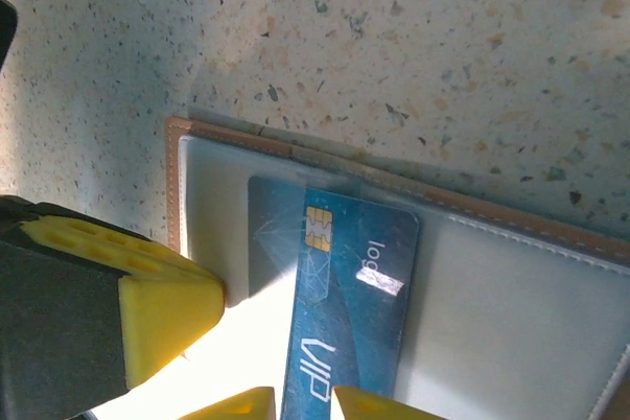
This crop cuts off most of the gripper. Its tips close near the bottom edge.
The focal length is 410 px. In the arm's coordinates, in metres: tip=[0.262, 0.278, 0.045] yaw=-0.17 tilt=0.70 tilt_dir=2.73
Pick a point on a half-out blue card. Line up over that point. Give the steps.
Half-out blue card: at (352, 304)
Spot straight below the gripper: (362, 359)
Gap right in the image ≈ -0.004 m
Gap up in the image ≈ 0.015 m
Image right, in the arm's axes = (cos(yaw), sin(yaw)) = (cos(-0.17), sin(-0.17)) = (0.986, -0.169)
Image up, in the arm's axes = (-sin(yaw), cos(yaw)) = (0.169, 0.986)
Move = gap right · image right + gap up · image up = -0.004 · (0.986, -0.169) + 0.015 · (0.169, 0.986) = (-0.001, 0.015) m
Goal = tip + move = (0.262, 0.278) + (-0.001, 0.015) = (0.261, 0.293) m
Length of the move = √((-0.001)² + 0.015²) = 0.015 m
Lined up before the move (within 0.02 m)? 0.015 < 0.02, so yes
